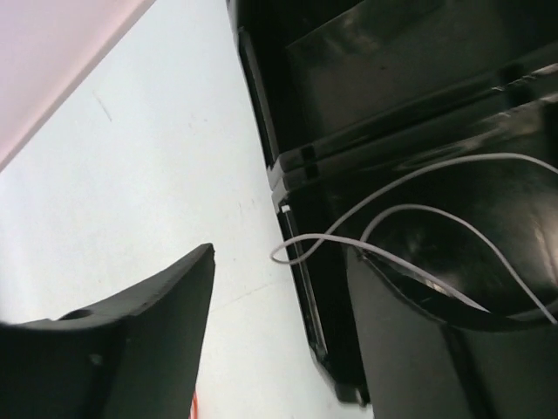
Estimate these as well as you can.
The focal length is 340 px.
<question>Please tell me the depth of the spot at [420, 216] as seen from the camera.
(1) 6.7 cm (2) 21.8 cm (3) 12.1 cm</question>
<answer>(2) 21.8 cm</answer>
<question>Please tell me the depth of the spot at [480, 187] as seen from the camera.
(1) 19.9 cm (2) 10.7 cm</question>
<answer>(1) 19.9 cm</answer>
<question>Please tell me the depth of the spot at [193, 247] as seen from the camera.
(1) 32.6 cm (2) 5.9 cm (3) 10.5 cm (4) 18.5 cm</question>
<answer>(1) 32.6 cm</answer>
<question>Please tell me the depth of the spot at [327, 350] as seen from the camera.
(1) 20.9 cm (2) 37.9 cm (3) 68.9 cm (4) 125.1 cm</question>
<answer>(1) 20.9 cm</answer>
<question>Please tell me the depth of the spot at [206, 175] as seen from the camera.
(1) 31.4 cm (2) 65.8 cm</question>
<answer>(1) 31.4 cm</answer>
